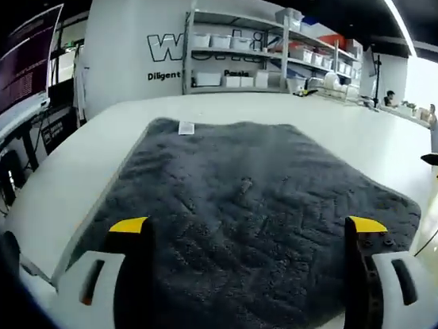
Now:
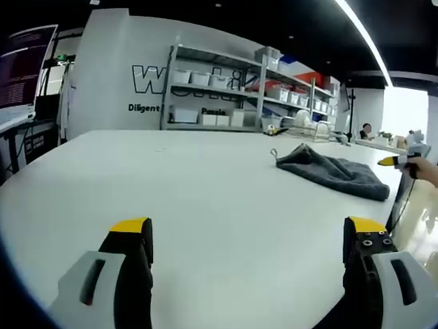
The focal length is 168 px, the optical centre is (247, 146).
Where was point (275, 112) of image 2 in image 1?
[299, 73]
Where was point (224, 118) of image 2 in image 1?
[248, 80]
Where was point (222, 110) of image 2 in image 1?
[245, 71]
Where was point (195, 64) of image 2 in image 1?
[214, 27]
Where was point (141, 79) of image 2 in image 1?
[158, 47]
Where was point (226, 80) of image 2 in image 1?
[248, 42]
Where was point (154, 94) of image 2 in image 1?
[173, 61]
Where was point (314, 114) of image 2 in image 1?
[339, 77]
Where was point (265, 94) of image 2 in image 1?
[288, 56]
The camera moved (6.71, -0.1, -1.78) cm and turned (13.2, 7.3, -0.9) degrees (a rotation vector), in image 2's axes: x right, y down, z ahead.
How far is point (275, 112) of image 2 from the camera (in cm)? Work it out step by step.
Same point in image 1: (299, 73)
Lens distortion: too large to triangulate
Depth ≈ 385.8 cm
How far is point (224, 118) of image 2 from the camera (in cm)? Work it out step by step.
Same point in image 1: (248, 80)
Lens distortion: small
Corrected for the turn = (248, 80) rotated by (-13.2, -7.3, 0.9) degrees = (228, 121)
Parallax in x = 228 - 224 = 4 px, too small to triangulate
Depth ≈ 277.8 cm
